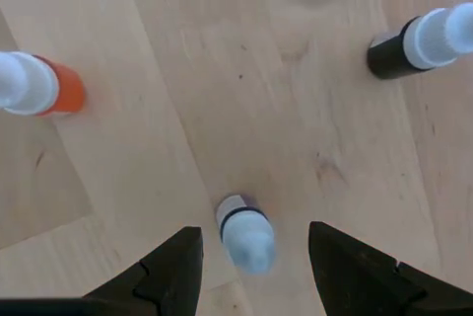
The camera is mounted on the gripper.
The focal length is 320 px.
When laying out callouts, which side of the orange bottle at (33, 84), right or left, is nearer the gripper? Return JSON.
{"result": "right"}

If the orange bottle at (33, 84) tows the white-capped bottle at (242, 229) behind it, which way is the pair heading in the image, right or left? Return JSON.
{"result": "left"}

